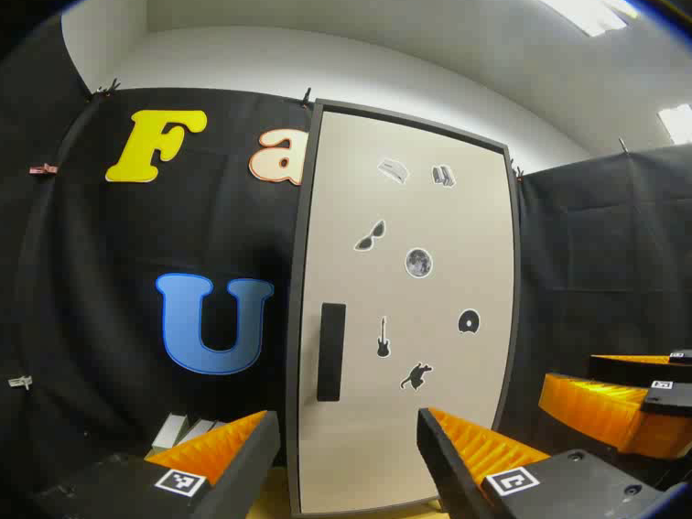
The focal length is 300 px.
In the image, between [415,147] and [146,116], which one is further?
[146,116]

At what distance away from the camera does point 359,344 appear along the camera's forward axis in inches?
15.36

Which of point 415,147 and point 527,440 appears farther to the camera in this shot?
point 527,440

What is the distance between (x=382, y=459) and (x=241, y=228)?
2.465ft

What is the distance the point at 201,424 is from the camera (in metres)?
0.496

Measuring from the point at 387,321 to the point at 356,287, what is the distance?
71mm

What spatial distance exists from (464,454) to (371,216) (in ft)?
1.215

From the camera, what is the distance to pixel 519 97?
71.82 inches

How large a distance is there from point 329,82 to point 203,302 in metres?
1.266

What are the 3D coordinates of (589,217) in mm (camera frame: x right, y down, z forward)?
(1041, -227, 930)

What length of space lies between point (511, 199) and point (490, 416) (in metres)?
0.454

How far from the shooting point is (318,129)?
0.437 m

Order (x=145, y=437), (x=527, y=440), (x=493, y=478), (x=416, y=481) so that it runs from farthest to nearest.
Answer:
(x=527, y=440) > (x=145, y=437) > (x=416, y=481) > (x=493, y=478)

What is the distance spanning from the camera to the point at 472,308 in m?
0.429

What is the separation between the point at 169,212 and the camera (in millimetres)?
736

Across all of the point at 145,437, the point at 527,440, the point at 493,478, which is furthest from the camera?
the point at 527,440

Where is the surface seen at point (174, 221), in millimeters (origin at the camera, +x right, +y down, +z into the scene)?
(-495, -131, 740)

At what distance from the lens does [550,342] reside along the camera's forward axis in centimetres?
100.3

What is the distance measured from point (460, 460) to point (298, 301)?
1.066ft

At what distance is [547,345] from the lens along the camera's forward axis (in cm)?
100.9

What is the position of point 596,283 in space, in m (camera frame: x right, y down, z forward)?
(1.022, 0.088, 0.872)

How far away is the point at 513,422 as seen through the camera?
38.90 inches

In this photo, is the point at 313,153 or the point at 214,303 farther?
the point at 214,303
